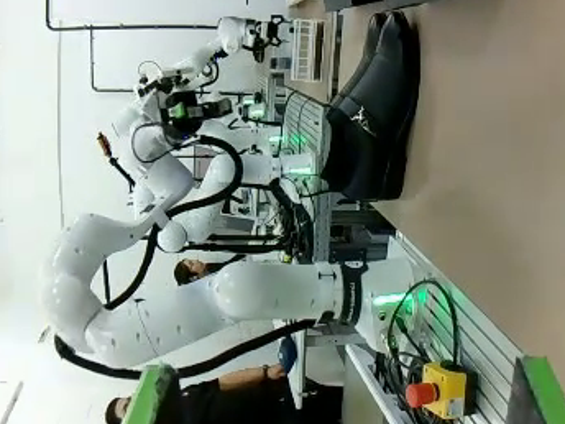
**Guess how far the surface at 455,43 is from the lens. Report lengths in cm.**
about 66.1 centimeters

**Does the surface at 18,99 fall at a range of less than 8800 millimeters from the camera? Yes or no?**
yes

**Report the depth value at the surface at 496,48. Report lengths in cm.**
about 56.1 centimeters

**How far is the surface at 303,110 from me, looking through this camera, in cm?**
about 249.5 centimeters

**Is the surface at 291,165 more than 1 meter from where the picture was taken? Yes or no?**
yes

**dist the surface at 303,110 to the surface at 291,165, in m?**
about 0.254 meters

